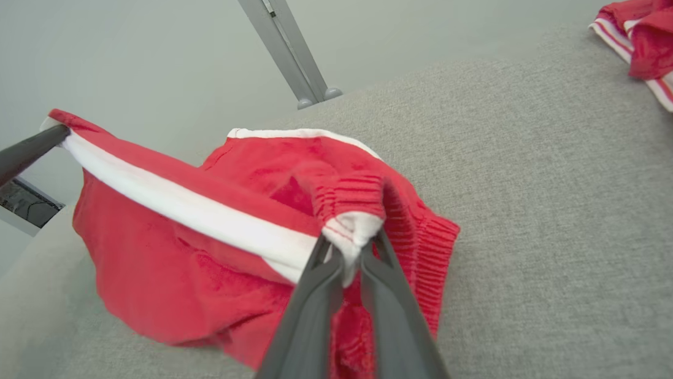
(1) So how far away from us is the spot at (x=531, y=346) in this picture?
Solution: 120 millimetres
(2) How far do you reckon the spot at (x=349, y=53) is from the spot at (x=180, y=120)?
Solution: 449 millimetres
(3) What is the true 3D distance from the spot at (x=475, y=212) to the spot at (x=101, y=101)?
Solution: 893 millimetres
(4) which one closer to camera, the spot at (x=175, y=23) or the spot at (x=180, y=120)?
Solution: The spot at (x=175, y=23)
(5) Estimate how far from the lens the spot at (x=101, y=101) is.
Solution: 737 millimetres
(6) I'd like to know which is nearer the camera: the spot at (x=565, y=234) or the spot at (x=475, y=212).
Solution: The spot at (x=565, y=234)
